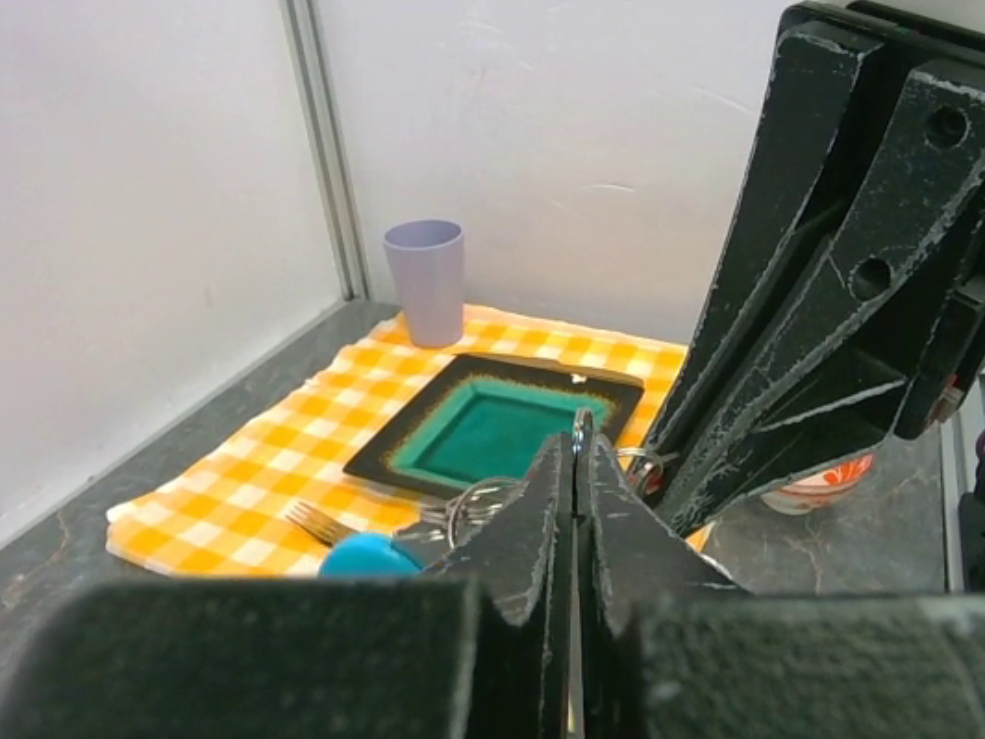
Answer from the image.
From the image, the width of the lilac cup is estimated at 71 millimeters.
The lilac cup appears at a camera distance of 748 millimeters.
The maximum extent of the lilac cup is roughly 140 millimeters.
